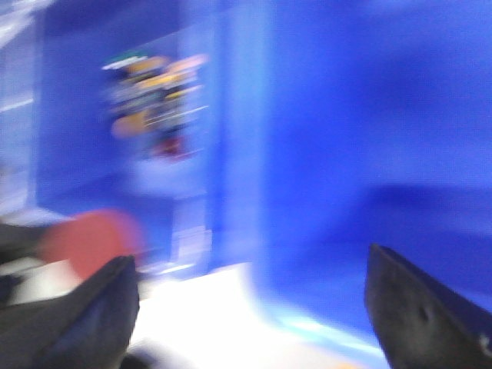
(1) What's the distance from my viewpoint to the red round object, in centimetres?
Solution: Estimated at 19 cm.
